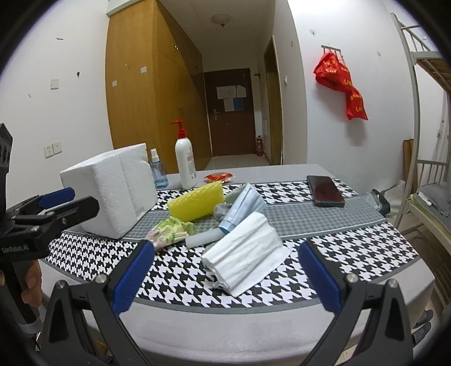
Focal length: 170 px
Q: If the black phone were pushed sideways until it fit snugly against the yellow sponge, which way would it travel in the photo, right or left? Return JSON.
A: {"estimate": "left"}
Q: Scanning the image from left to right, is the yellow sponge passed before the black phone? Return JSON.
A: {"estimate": "yes"}
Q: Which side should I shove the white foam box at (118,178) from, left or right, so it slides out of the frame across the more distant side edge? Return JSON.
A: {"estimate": "left"}
